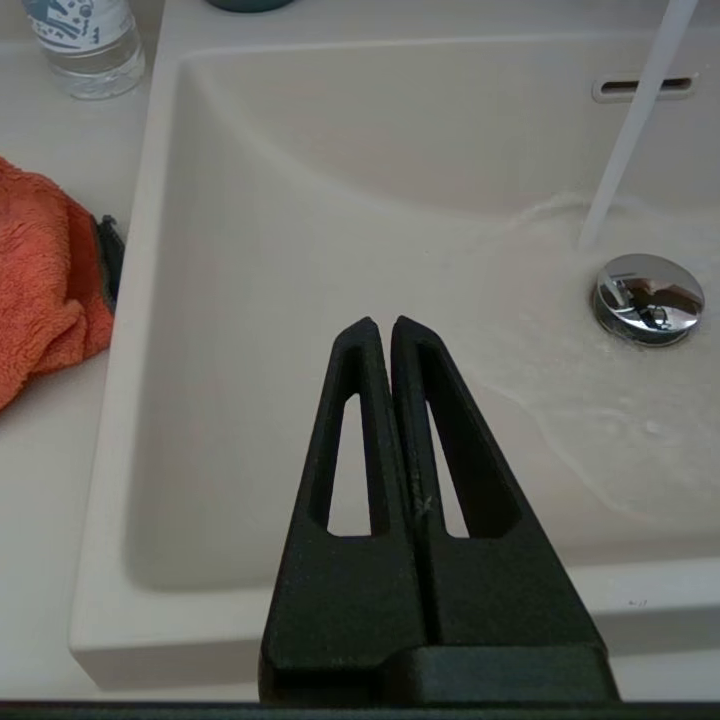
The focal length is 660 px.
### Before I do anything, I need to know how wide the chrome drain plug at (648, 298) is. (Unit: millimeters) Roughly is fine.
67 mm.

